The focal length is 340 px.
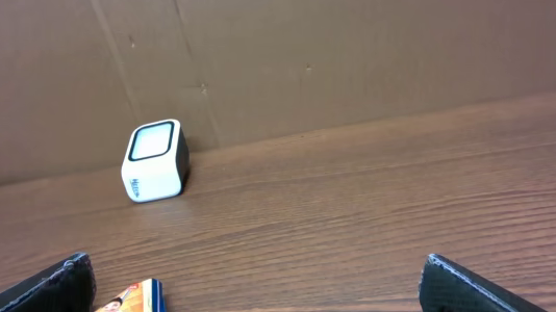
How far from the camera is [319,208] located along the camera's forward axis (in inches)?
16.74

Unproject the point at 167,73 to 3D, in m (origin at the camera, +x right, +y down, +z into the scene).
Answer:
(-0.203, -0.152, 0.602)

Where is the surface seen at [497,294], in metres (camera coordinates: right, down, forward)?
(0.044, 0.028, 0.072)

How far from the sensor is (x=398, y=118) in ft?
2.015

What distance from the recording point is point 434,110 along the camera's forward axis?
0.611 metres

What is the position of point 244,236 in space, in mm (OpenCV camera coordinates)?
(-41, 96, 403)

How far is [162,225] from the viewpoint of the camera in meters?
0.460

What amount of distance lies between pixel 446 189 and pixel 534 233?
9.7 centimetres

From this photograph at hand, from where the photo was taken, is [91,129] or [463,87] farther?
[91,129]

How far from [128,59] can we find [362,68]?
417mm

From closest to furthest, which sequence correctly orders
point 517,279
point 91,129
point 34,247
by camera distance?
point 517,279 → point 34,247 → point 91,129

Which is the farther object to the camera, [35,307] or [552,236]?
[552,236]

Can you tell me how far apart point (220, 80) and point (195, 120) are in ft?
0.314

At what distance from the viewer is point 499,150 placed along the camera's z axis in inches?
18.10

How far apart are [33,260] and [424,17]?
68.2 cm

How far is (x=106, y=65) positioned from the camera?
1.966 ft

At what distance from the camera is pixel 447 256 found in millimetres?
321

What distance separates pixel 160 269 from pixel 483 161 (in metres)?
0.417

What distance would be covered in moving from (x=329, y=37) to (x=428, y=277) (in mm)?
523

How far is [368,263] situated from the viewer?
0.332m

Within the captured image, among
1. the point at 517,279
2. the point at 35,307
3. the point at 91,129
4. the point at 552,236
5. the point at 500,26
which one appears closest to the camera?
the point at 35,307

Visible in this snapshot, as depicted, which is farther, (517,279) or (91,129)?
(91,129)

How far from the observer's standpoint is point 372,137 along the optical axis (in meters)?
0.565
